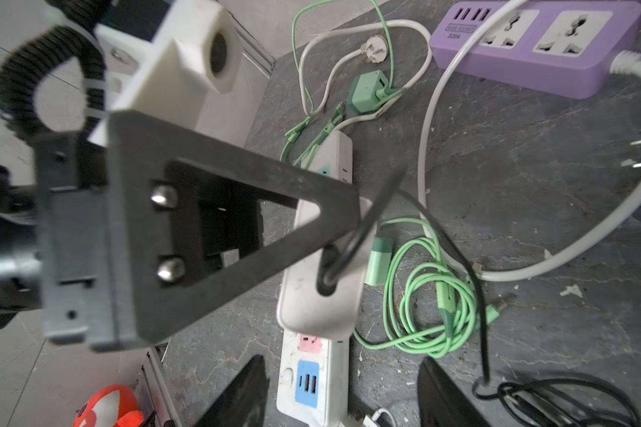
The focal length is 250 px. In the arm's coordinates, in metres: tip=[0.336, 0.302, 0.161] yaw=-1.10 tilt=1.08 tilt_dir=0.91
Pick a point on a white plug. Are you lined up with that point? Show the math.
White plug: at (374, 48)
Where the gripper would land if lowered vertically: (454, 359)
Offset right in the image ≈ -0.027 m
Offset up in the image ≈ 0.363 m
Image right, in the arm's axes = (cos(yaw), sin(yaw)) = (cos(-1.10), sin(-1.10)) = (0.454, -0.891)
Image up, in the arm's axes = (-sin(yaw), cos(yaw)) = (0.891, 0.454)
Move = offset right × image right + offset up × image up = -0.027 × (0.454, -0.891) + 0.363 × (0.891, 0.454) = (0.311, 0.189) m
Target = tip + move = (0.336, 0.302) + (0.311, 0.189) = (0.647, 0.491) m
Length of the move = √(0.311² + 0.189²) = 0.364 m
Lined up (within 0.02 m)? 0.364 ≥ 0.02, so no
